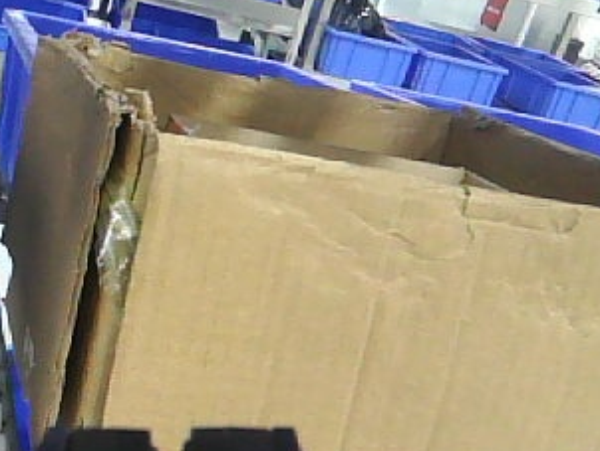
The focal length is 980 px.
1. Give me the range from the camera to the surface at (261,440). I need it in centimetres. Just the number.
10.6
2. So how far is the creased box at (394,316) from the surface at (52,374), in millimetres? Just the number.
141
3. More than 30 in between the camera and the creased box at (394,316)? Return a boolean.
False
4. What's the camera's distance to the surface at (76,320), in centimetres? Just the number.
38.7
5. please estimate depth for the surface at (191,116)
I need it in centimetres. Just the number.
63.3
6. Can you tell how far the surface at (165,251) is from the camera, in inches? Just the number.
14.5
